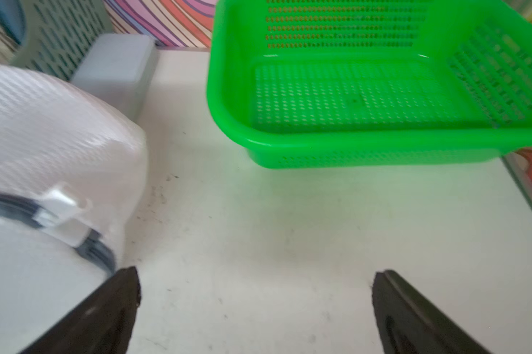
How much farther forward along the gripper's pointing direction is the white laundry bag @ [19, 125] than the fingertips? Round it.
It's 0.10 meters.
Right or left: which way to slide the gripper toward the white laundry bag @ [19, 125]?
Left for the white laundry bag @ [19, 125].
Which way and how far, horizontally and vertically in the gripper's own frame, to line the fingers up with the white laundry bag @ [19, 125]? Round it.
The gripper should go 0.18 meters to the left and 0.02 meters up.
